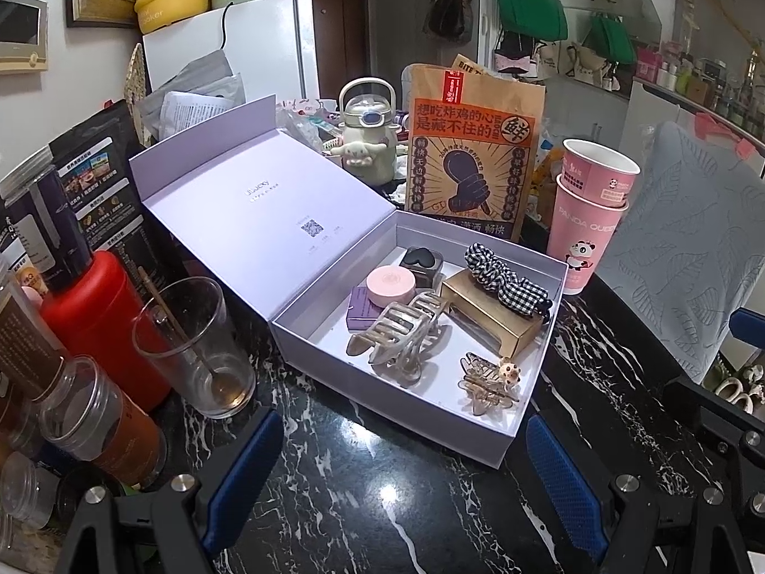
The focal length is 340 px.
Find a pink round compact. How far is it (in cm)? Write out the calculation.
Position in the image: (390, 283)
Opposite edges: (366, 290), (415, 281)
Apparent size = √((415 - 366)² + (290 - 281)²) = 50 px
Physical size ≈ 5.1 cm
Distance from the camera = focal length × physical size / apparent size = 340 × 5.1 / 50 = 34.7 cm
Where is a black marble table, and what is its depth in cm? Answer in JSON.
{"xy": [376, 554], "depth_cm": 20.5}
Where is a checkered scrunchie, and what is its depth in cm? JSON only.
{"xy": [507, 278], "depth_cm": 31.4}
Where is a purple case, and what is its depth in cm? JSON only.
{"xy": [360, 315], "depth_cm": 34.1}
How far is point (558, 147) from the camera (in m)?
1.72
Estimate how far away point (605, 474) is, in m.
0.07
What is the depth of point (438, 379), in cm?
30.8
